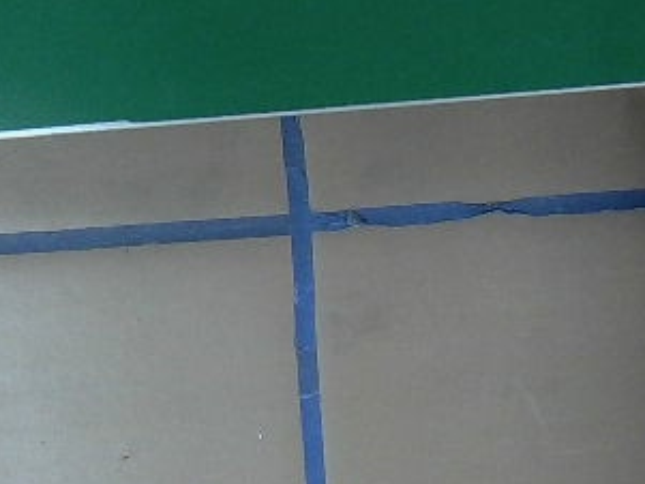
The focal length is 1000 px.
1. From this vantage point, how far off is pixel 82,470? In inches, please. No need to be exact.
19 in
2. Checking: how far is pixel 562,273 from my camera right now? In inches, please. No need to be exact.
19 in
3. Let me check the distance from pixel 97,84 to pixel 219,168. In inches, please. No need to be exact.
4 in
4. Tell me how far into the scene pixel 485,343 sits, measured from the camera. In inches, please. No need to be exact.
19 in
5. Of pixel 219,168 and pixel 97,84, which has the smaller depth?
pixel 97,84
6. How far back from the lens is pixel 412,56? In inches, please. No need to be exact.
16 in
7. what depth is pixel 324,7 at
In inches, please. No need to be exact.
16 in
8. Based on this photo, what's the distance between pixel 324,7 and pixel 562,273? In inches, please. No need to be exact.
7 in
